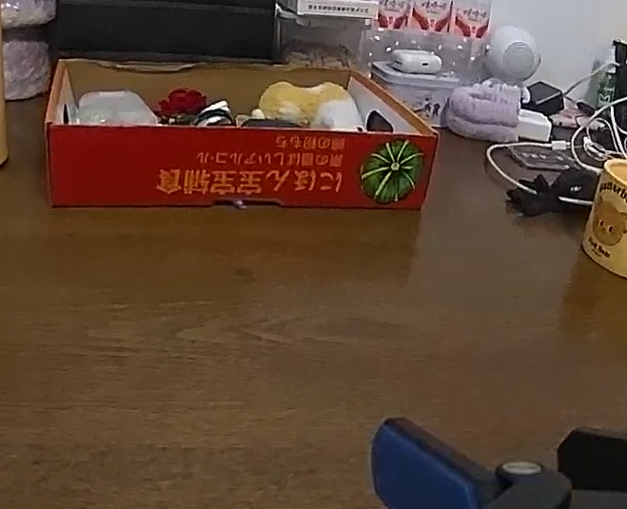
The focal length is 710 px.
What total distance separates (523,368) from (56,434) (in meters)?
0.284

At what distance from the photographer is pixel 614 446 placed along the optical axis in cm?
16.5

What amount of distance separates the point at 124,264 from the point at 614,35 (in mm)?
889

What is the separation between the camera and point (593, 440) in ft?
0.565

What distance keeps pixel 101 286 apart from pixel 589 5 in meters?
0.879

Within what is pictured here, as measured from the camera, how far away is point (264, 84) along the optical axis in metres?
0.759

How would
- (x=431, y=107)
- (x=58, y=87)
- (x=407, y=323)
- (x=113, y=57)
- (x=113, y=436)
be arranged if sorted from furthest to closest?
(x=431, y=107)
(x=113, y=57)
(x=58, y=87)
(x=407, y=323)
(x=113, y=436)

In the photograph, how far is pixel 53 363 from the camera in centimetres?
37.0

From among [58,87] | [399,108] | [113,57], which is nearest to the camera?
[58,87]

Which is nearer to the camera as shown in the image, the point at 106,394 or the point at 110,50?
the point at 106,394

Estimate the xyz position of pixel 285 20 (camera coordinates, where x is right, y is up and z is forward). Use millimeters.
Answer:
(-25, 276, 809)

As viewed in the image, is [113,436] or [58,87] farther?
[58,87]

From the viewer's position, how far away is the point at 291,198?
0.591 meters

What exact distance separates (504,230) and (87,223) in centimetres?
36.0

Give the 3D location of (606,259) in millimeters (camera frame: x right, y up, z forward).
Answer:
(257, -4, 579)

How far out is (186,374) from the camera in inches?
15.00

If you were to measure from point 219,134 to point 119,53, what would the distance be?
12.32 inches

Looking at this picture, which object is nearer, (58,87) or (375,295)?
(375,295)

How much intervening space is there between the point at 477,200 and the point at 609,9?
1.795 feet

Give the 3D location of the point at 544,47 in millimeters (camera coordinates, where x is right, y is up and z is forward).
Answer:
(360, 305, 1000)

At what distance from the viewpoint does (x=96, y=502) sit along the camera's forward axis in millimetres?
289

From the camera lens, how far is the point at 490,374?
1.397 feet

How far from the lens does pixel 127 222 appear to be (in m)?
0.532
